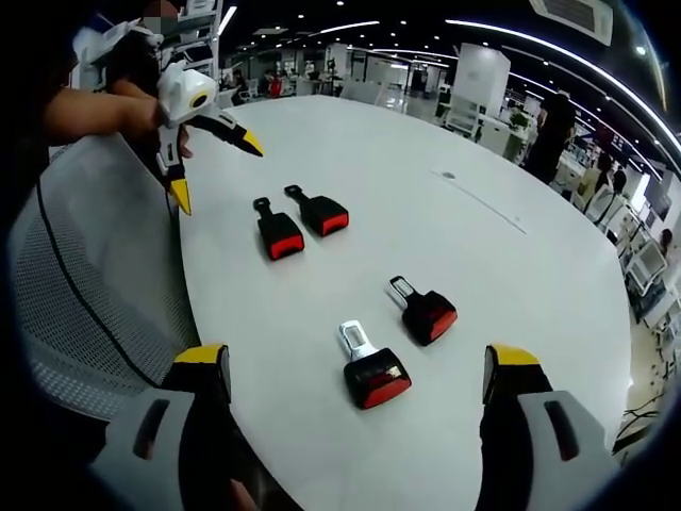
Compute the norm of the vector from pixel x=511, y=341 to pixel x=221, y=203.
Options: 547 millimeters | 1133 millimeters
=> 547 millimeters
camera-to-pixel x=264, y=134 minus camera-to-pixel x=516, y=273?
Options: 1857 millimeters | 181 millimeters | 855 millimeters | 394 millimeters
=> 394 millimeters
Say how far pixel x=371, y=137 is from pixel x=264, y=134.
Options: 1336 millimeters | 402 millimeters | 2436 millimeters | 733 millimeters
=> 402 millimeters
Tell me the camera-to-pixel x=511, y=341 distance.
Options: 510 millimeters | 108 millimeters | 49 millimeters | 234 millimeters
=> 234 millimeters
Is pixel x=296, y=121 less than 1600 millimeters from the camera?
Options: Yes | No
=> Yes
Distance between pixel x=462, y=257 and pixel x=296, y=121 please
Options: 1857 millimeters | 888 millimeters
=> 888 millimeters
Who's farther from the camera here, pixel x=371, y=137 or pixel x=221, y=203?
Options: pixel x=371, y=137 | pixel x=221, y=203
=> pixel x=371, y=137
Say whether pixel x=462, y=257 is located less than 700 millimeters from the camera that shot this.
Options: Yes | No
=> Yes
